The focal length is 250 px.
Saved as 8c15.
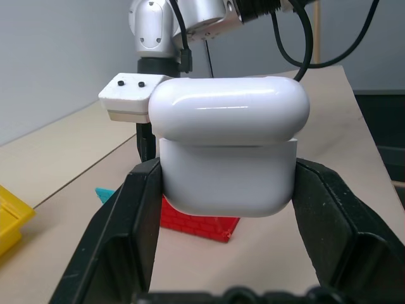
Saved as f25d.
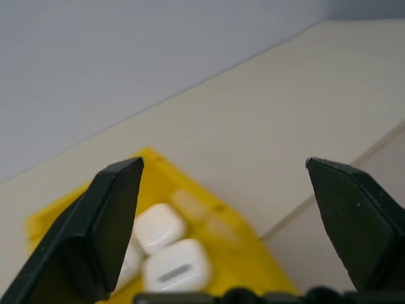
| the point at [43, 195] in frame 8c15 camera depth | 34 centimetres. |
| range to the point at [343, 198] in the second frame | 8 centimetres. |
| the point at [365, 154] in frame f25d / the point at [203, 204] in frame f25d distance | 20 centimetres. |
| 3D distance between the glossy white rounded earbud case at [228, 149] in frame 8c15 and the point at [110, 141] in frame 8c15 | 45 centimetres. |
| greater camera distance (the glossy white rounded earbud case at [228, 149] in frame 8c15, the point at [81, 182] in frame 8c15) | The point at [81, 182] in frame 8c15. |
